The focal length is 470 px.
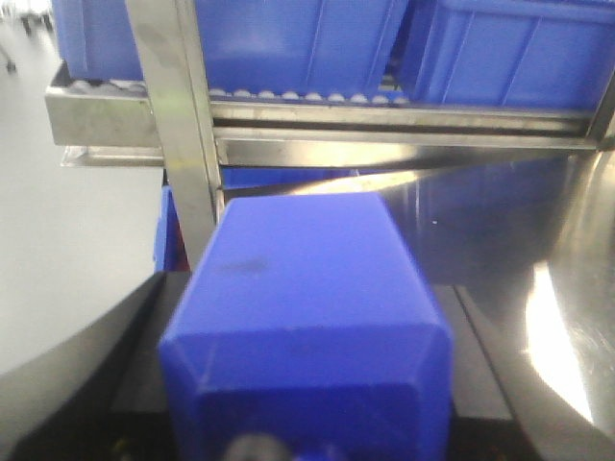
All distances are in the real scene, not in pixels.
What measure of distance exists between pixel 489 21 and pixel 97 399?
67.4 cm

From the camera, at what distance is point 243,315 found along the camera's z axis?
75 mm

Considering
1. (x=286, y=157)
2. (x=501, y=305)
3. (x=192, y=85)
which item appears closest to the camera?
(x=501, y=305)

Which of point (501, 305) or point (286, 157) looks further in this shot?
point (286, 157)

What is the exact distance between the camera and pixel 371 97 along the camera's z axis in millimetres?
699

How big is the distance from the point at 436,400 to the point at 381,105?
62.2cm

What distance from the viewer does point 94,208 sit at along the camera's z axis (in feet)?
6.083

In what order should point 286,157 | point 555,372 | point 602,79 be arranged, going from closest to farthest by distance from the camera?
point 555,372
point 286,157
point 602,79

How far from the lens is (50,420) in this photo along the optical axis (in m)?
0.062

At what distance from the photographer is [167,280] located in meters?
0.114

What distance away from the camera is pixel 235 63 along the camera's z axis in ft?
2.067

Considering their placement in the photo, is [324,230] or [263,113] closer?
[324,230]

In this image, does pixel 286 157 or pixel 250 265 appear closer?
pixel 250 265

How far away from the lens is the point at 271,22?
61.0cm

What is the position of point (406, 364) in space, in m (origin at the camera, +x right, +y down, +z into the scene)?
(0.016, 0.022, 0.066)

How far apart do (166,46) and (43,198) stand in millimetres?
1650

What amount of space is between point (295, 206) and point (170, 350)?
0.197 feet

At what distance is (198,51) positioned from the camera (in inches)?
19.89

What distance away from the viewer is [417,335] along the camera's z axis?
6.8 centimetres

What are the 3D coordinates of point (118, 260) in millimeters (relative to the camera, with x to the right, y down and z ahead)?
(-609, 182, 1646)

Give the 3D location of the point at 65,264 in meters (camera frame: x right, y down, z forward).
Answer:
(-0.778, 0.192, 1.625)

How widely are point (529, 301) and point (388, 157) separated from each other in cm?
26.0

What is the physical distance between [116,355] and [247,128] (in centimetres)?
53.6
